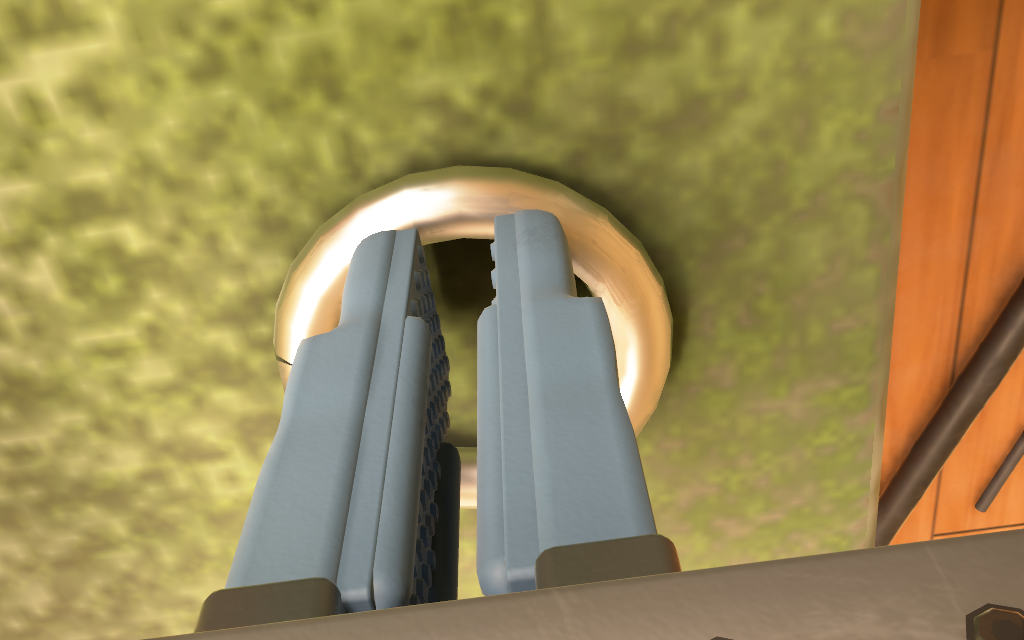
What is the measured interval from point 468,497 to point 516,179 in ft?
0.213

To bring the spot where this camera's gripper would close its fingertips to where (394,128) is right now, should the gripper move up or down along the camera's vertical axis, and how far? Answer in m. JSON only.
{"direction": "up", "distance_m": 0.027}

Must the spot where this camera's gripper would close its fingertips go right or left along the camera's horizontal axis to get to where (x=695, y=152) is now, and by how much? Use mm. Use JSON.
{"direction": "right", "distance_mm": 38}

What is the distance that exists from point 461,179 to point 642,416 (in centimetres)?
5.6

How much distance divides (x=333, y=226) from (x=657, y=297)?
0.055m

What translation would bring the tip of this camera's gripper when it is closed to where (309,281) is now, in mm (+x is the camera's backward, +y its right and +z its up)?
(1, -27, 2)

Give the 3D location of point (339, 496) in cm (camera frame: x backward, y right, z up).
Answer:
(-9.3, -1.7, -1.8)

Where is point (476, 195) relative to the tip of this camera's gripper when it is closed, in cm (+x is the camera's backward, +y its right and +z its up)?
(0.8, 0.1, 1.5)

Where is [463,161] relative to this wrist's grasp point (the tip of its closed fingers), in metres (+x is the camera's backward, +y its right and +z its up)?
(0.000, -0.001, 0.022)

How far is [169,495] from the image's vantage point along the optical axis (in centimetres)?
19.0

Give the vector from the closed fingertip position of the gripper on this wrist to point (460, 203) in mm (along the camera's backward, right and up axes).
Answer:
(8, -1, 14)

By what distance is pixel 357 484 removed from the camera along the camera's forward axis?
9.5 cm

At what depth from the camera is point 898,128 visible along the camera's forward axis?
154 millimetres

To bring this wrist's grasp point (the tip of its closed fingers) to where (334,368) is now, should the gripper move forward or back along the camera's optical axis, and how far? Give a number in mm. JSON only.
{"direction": "back", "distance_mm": 40}

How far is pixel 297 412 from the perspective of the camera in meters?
0.107

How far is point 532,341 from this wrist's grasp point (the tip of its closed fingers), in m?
0.043

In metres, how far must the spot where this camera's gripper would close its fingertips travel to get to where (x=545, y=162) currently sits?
0.025

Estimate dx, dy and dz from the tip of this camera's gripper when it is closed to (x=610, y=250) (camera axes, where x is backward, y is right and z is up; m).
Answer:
(0.003, 0.023, 0.007)

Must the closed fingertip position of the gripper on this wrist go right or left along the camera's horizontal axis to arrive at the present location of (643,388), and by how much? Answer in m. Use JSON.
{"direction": "right", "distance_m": 0.030}

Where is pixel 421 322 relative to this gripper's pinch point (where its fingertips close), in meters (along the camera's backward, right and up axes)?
(0.031, -0.005, -0.005)
